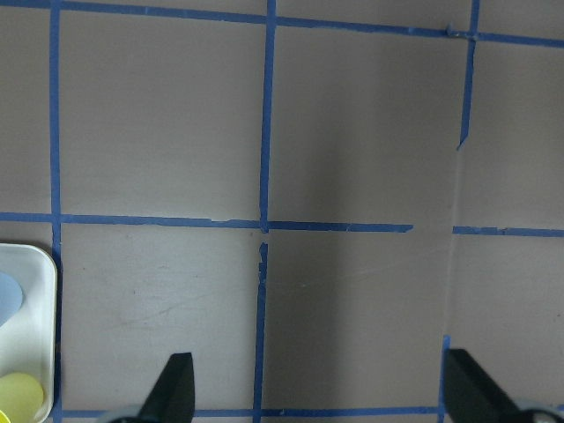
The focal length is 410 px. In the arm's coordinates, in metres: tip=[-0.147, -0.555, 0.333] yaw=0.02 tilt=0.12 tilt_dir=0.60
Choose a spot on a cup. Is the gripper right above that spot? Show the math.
Cup: at (20, 389)
Going straight down, the gripper lands at: (269, 247)
Error right in the picture ≈ -0.282 m
Error up in the picture ≈ -0.146 m
Picture right, in the arm's axes = (cos(yaw), sin(yaw)) = (cos(0.02), sin(0.02)) = (1.000, 0.020)
Picture up, in the arm's axes = (-sin(yaw), cos(yaw)) = (-0.020, 1.000)
Move = error right · picture right + error up · picture up = -0.282 · (1.000, 0.020) + (-0.146) · (-0.020, 1.000) = (-0.279, -0.152) m
New position = tip + move = (-0.147, -0.555) + (-0.279, -0.152) = (-0.426, -0.707) m
Distance to move = √((-0.279)² + (-0.152)²) = 0.318 m
Lined up (within 0.02 m)? 0.318 ≥ 0.02, so no
